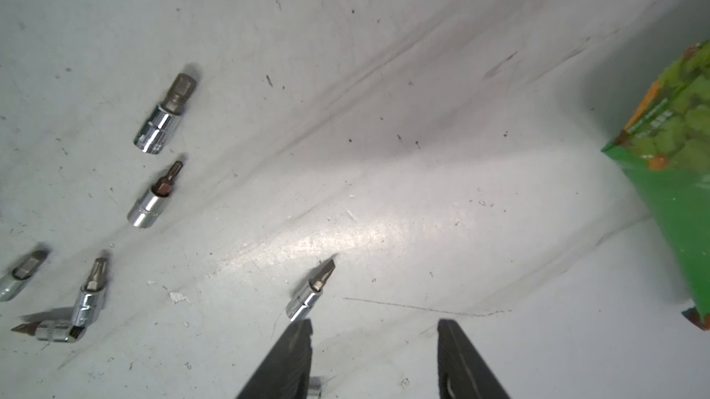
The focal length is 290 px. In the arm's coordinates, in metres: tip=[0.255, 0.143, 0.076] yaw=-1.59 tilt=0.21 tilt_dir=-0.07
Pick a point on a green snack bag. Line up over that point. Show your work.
Green snack bag: pixel (705, 150)
Going straight down, the gripper lands at: (376, 238)
Gap right in the picture ≈ 0.131 m
Gap up in the picture ≈ 0.051 m
Picture right, in the arm's axes = (cos(yaw), sin(yaw)) = (cos(-1.59), sin(-1.59)) = (-0.019, -1.000)
Picture up, in the arm's axes = (-sin(yaw), cos(yaw)) = (1.000, -0.019)
Move = gap right × picture right + gap up × picture up = 0.131 × (-0.019, -1.000) + 0.051 × (1.000, -0.019) = (0.049, -0.132) m
Target = tip + move = (0.255, 0.143) + (0.049, -0.132) = (0.304, 0.011) m
Length of the move = √(0.049² + (-0.132)²) = 0.141 m
Lined up before moving (within 0.02 m)? 0.141 ≥ 0.02, so no
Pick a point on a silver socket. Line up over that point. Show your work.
Silver socket: pixel (148, 206)
Going straight down, the gripper lands at: (376, 238)
Gap right in the picture ≈ -0.109 m
Gap up in the picture ≈ 0.021 m
Picture right, in the arm's axes = (cos(yaw), sin(yaw)) = (cos(-1.59), sin(-1.59)) = (-0.019, -1.000)
Picture up, in the arm's axes = (-sin(yaw), cos(yaw)) = (1.000, -0.019)
Move = gap right × picture right + gap up × picture up = -0.109 × (-0.019, -1.000) + 0.021 × (1.000, -0.019) = (0.023, 0.109) m
Target = tip + move = (0.255, 0.143) + (0.023, 0.109) = (0.278, 0.252) m
Length of the move = √(0.023² + 0.109²) = 0.111 m
Lined up before moving (within 0.02 m)? 0.111 ≥ 0.02, so no
